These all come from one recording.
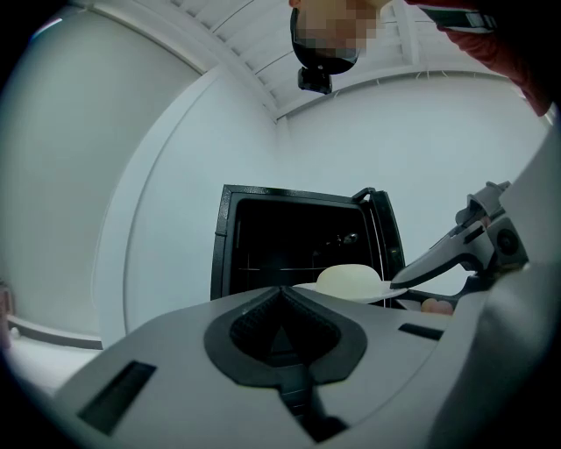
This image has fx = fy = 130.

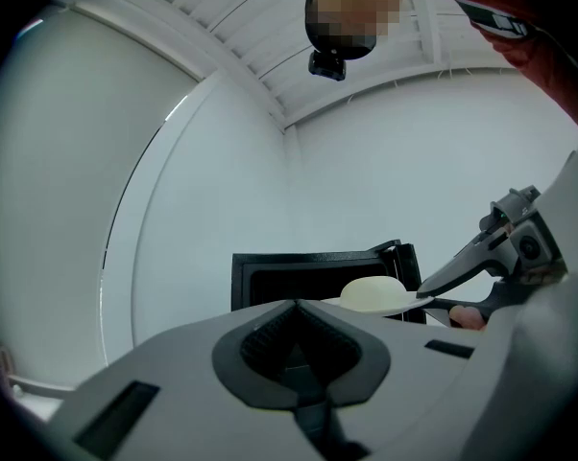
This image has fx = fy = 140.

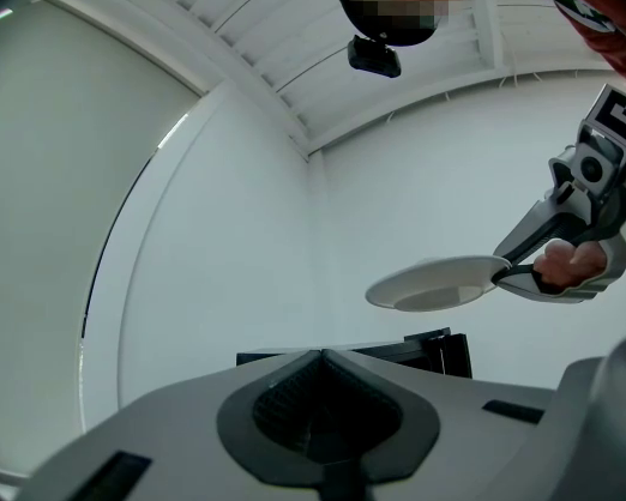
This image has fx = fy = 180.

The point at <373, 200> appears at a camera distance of 129 centimetres.
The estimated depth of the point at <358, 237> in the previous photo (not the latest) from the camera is 99 centimetres.
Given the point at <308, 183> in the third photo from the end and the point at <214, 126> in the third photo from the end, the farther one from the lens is the point at <308, 183> in the third photo from the end.
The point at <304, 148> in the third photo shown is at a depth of 173 centimetres.
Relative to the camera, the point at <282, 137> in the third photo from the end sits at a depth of 145 centimetres.
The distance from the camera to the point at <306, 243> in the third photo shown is 127 centimetres.
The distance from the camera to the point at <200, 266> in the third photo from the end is 51 centimetres.
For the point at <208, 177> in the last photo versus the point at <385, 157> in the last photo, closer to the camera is the point at <208, 177> in the last photo.
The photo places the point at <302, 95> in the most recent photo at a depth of 141 centimetres.
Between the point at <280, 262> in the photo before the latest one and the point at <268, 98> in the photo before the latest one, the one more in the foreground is the point at <280, 262> in the photo before the latest one.
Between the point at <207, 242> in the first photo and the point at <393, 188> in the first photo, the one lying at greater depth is the point at <393, 188> in the first photo.
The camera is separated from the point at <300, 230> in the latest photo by 126 centimetres.
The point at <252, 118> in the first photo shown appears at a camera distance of 100 centimetres.
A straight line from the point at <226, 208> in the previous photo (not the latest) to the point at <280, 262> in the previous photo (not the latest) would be 52 centimetres long.
